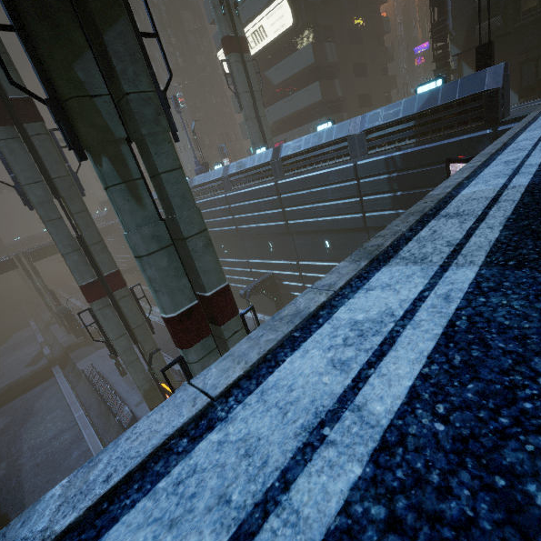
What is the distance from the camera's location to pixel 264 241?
78.6ft

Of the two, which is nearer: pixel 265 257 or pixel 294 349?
pixel 294 349

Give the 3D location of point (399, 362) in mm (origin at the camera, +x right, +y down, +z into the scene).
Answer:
(649, 464, 1462)

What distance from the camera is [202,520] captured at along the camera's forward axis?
1.02 meters

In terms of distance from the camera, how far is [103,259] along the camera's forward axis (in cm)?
1619

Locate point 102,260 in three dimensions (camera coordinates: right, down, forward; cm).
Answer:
(-942, -54, 1617)

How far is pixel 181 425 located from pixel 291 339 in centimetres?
84

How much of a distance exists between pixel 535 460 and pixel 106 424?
87.2ft

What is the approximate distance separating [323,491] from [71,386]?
35.3 metres

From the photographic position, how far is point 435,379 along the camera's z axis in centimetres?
131

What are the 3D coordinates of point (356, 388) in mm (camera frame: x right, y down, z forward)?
(412, 566, 1382)

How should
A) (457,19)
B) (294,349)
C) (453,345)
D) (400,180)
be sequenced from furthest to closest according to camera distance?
1. (457,19)
2. (400,180)
3. (294,349)
4. (453,345)

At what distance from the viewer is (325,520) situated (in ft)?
3.02

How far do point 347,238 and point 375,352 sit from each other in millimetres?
17470

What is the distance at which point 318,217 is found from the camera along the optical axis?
19.1 meters

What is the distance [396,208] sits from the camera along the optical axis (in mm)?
15325

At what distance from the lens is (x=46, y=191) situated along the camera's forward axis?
47.1 feet

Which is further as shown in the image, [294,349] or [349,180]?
[349,180]

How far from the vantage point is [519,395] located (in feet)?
3.70

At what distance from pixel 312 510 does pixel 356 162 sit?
17110mm

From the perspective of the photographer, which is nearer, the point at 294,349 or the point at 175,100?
the point at 294,349

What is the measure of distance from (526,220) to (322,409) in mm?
2588

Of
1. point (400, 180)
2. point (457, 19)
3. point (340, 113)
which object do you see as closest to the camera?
point (400, 180)
